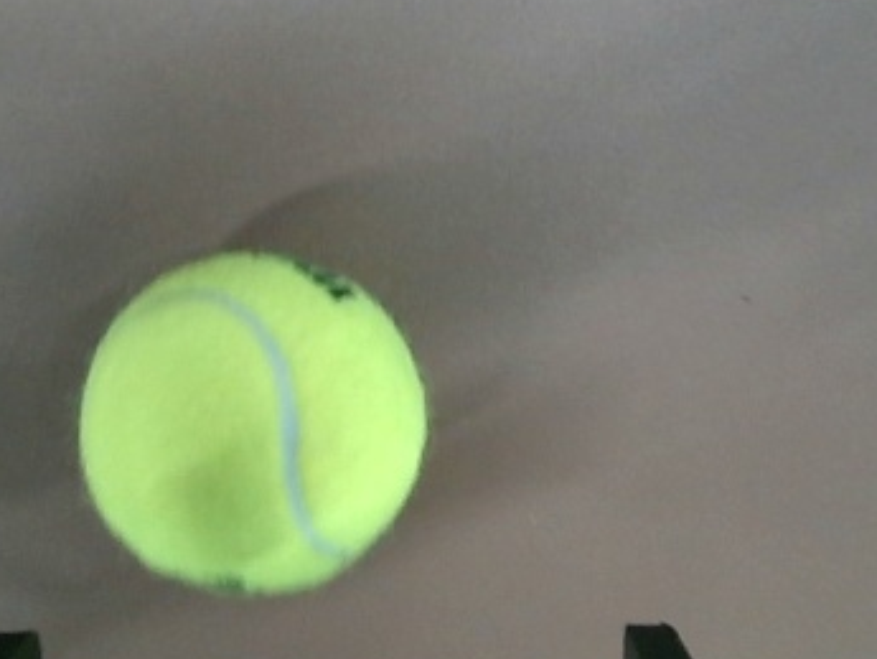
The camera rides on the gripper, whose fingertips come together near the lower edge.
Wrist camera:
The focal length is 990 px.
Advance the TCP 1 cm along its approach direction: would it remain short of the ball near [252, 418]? yes
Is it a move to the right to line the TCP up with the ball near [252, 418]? no
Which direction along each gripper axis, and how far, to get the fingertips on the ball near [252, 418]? left by 1.6 cm, up by 3.4 cm, forward by 2.1 cm
